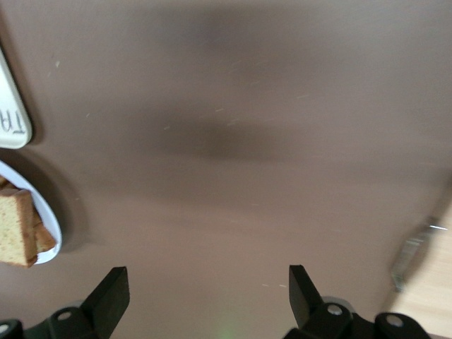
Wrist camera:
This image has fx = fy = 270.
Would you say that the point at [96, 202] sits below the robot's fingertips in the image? no
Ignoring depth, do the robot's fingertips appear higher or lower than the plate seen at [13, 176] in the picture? lower
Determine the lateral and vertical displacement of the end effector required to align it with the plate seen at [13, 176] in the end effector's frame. left 26.8 cm, up 2.9 cm
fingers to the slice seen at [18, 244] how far 34.4 cm
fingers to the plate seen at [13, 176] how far 33.4 cm
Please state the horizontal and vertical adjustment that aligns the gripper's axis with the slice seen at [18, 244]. left 27.2 cm, down 6.3 cm
